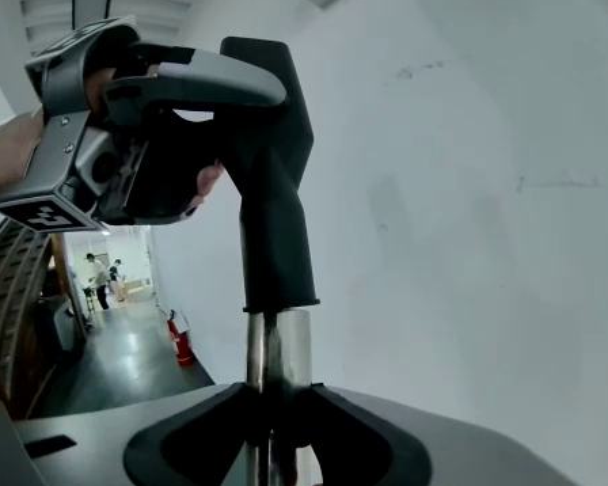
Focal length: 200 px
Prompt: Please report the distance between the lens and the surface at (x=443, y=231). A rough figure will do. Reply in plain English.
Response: 8 inches, roughly.

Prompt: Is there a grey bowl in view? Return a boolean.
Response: False

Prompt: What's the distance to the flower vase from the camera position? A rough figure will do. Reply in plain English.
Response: This image doesn't seem to have a flower vase in it.

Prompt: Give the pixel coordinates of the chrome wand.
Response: (x=277, y=350)

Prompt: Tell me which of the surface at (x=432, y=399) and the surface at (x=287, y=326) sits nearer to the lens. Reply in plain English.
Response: Going with the surface at (x=287, y=326).

